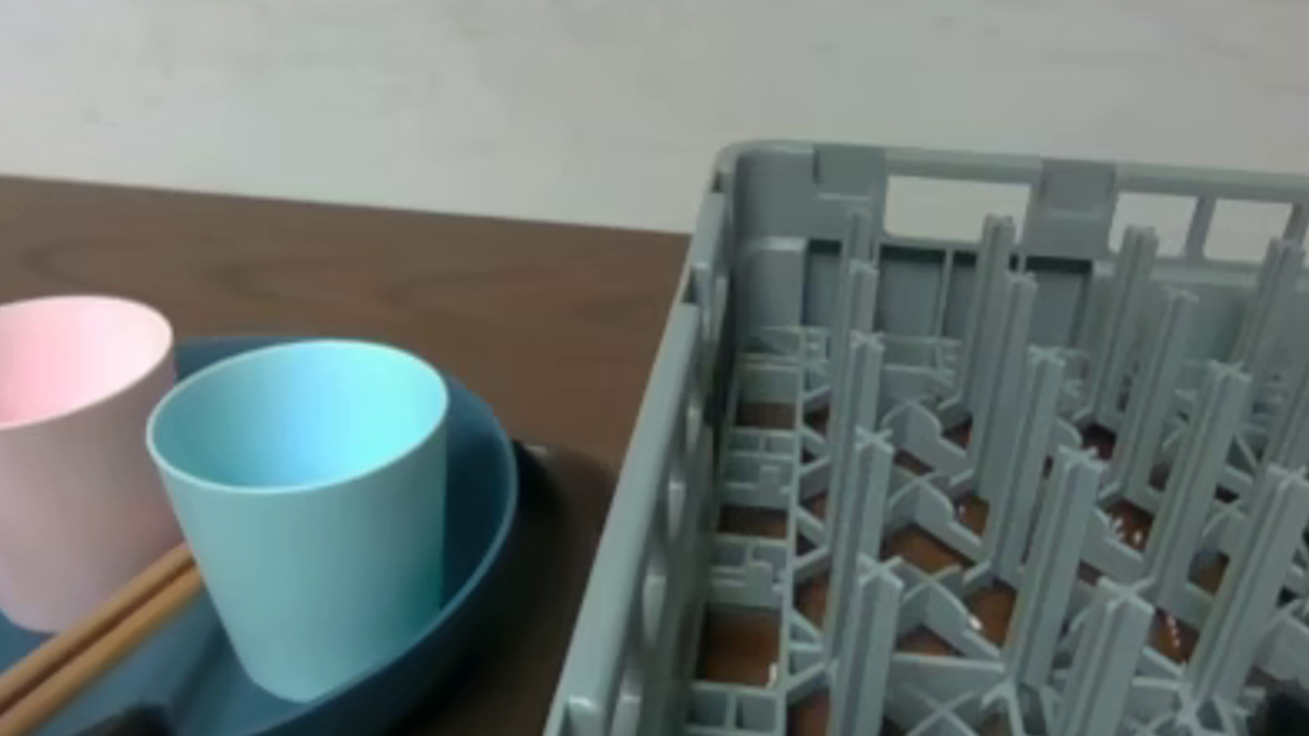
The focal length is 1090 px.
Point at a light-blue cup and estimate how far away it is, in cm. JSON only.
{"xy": [294, 437], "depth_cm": 31.4}
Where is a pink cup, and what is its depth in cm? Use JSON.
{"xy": [64, 484], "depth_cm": 29.0}
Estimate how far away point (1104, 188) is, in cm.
43.3
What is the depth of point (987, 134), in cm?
56.3
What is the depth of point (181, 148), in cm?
63.8
